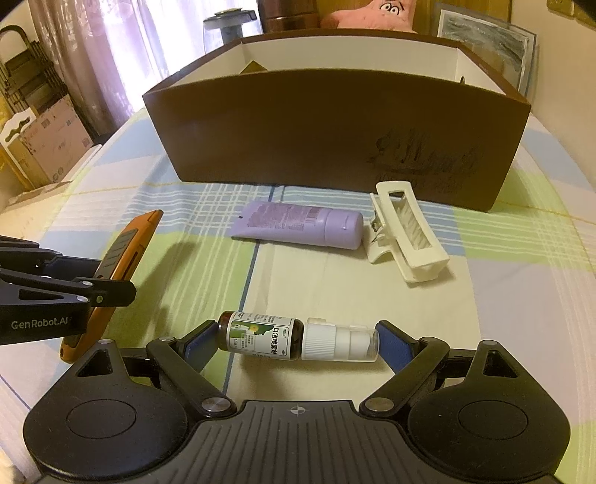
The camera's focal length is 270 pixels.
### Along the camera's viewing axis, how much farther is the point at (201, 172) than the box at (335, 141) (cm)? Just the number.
6.8

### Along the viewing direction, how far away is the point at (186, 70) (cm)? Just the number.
25.7

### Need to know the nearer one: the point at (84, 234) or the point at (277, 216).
point at (277, 216)

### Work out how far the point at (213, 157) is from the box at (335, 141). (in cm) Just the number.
12.5

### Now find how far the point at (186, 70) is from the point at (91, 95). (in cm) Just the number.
190.6

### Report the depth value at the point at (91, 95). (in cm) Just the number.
128.9

